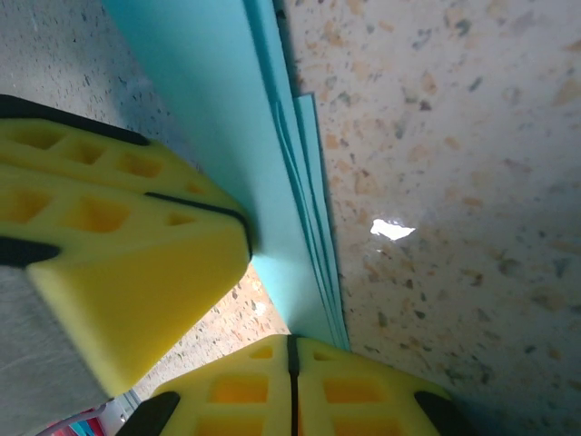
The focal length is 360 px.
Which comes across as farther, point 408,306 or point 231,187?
point 231,187

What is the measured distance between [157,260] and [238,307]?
0.05 meters

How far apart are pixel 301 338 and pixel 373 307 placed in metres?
0.02

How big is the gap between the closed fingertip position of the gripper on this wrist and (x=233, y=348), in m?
0.04

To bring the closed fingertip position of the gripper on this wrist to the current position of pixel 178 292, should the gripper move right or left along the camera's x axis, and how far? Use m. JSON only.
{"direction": "left", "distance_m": 0.024}

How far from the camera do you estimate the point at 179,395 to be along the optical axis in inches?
2.44

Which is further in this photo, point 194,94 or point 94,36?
point 94,36

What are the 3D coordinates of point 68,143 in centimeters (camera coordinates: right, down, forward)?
(-5.2, -1.8, 8.2)

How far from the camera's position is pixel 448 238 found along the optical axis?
0.178 ft

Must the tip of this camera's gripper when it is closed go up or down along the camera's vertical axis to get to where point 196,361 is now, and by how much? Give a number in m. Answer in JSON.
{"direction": "down", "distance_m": 0.028}

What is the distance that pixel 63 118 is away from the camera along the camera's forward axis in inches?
3.52

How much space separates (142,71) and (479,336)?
114 mm

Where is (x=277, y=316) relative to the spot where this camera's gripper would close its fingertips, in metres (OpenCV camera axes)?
(-0.005, -0.009, 0.004)

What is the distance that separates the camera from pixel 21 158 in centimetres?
7.2

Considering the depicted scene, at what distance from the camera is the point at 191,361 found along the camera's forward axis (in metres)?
0.17

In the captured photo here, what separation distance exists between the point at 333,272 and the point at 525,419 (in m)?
0.04

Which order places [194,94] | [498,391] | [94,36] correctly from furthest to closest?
[94,36], [194,94], [498,391]

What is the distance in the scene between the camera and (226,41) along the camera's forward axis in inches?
2.70

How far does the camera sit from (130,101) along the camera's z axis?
4.90 inches

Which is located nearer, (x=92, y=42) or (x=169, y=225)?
(x=169, y=225)

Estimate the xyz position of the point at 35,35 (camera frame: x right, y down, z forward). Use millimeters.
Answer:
(-136, -99, 188)

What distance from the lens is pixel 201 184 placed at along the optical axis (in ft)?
0.28

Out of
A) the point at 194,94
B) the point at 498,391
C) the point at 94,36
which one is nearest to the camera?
the point at 498,391

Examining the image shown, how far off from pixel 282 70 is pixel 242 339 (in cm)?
8.6

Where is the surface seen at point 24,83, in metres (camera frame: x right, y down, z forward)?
(-0.189, -0.098, 0.249)

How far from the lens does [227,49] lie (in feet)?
0.23

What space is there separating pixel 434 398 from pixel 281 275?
40mm
